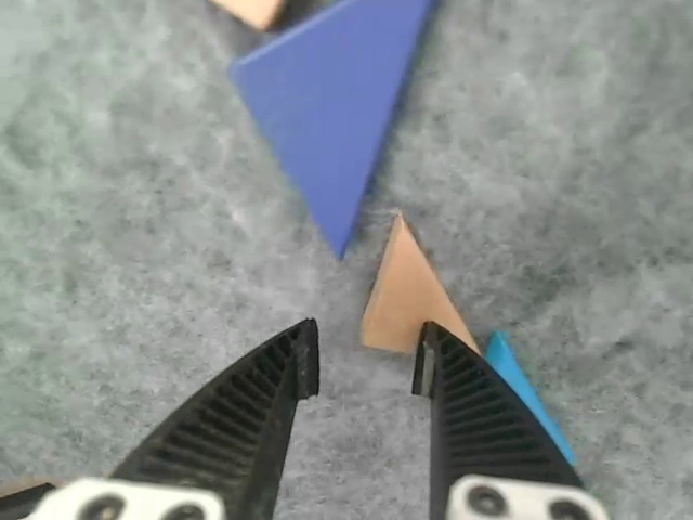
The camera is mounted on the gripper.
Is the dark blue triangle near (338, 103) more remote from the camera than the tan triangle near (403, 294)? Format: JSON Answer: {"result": false}
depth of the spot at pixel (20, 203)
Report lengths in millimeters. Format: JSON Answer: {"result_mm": 115}
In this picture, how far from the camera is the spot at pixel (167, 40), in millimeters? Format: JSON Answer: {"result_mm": 101}
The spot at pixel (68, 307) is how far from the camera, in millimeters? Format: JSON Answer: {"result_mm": 126}
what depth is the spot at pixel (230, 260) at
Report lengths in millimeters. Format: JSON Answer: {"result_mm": 121}
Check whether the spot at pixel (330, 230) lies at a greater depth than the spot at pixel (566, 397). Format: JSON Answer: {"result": false}
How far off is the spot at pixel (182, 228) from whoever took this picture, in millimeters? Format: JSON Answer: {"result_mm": 118}
